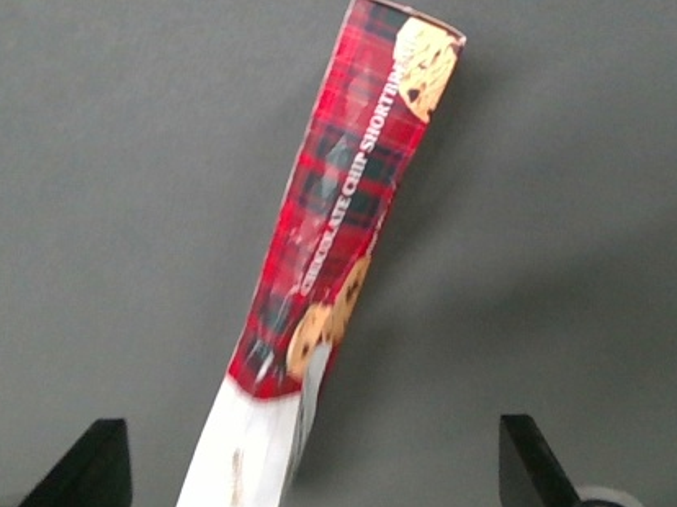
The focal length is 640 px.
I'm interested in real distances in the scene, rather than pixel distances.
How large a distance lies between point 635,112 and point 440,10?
0.335 ft

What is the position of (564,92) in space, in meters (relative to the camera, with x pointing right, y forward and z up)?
(0.105, 0.286, 0.074)

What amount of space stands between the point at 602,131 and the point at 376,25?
0.142m

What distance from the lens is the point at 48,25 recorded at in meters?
0.286

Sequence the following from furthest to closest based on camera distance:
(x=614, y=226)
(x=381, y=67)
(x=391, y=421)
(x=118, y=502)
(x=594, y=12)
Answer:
(x=391, y=421) > (x=614, y=226) > (x=594, y=12) > (x=381, y=67) > (x=118, y=502)

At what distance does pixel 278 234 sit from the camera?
0.222 metres

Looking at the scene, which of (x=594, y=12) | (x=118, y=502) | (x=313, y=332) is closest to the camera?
(x=118, y=502)

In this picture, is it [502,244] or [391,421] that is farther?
[391,421]

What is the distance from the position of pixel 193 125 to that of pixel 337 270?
0.386ft

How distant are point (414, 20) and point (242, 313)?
173 millimetres

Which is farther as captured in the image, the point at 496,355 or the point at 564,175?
the point at 496,355

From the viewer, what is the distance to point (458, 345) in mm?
319

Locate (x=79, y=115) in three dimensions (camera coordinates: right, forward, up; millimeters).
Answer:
(-121, 296, 65)

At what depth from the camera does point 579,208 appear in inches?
11.77

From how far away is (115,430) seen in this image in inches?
5.75

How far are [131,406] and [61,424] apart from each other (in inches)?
1.53

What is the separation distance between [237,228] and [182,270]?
3.5 centimetres

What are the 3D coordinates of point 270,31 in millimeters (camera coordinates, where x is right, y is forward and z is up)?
(-31, 283, 101)

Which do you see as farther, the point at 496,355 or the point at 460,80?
the point at 496,355

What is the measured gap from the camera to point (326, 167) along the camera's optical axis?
0.212 m

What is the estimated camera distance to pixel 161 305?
31.9 centimetres

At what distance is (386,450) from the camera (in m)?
0.335

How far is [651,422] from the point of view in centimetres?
32.6
